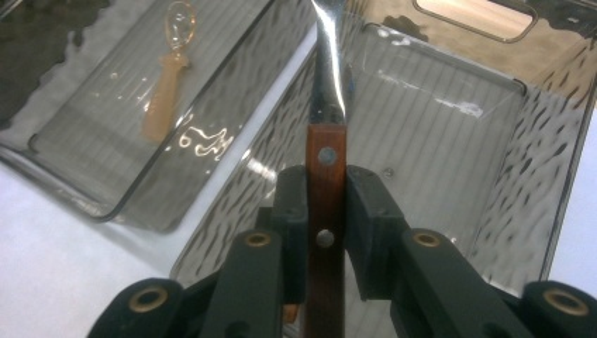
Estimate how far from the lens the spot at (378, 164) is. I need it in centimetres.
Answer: about 23.6 cm
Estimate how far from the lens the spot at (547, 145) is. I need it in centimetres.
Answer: about 18.8 cm
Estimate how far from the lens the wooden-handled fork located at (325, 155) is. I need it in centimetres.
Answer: about 8.3 cm
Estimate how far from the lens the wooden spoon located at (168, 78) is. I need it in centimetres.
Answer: about 25.1 cm
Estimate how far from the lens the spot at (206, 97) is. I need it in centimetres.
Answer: about 18.0 cm
